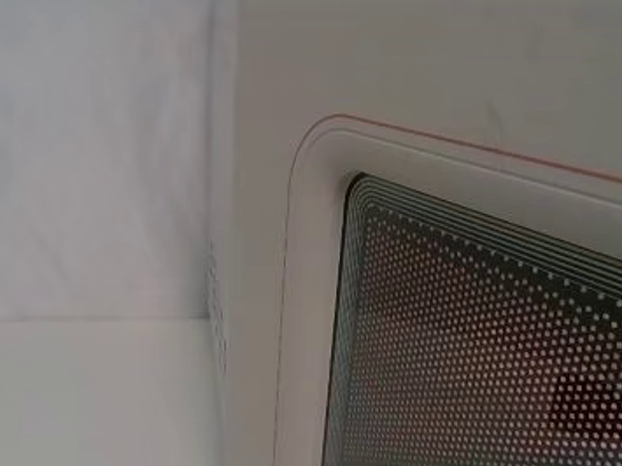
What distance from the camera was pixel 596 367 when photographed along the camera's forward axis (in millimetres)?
147

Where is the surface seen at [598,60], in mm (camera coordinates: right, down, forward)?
(51, -30, 131)

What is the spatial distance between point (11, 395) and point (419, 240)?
0.356 metres

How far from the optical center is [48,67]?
1.604ft

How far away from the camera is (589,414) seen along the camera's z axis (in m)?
0.150

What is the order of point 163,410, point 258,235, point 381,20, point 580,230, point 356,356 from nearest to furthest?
point 580,230, point 381,20, point 356,356, point 258,235, point 163,410

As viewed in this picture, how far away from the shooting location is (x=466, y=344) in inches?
7.01

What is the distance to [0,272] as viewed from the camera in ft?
1.742

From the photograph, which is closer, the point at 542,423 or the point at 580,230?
the point at 580,230

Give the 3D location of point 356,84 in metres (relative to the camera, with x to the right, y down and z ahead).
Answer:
(0.012, -0.040, 0.195)

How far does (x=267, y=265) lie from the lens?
0.247 meters

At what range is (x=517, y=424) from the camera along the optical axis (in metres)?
0.167

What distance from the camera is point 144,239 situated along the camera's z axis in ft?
1.775

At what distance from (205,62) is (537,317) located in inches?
15.56

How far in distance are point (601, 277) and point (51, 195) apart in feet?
1.498

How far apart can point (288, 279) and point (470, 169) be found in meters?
0.098

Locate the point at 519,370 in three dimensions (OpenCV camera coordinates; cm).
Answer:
(4.8, 3.2, 16.5)

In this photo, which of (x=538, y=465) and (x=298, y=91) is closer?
(x=538, y=465)

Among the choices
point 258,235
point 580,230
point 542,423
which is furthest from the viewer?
point 258,235

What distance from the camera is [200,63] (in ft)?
1.659

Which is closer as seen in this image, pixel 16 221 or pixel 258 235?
pixel 258 235

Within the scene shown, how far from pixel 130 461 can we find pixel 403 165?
0.935 ft

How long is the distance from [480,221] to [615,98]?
0.146 feet
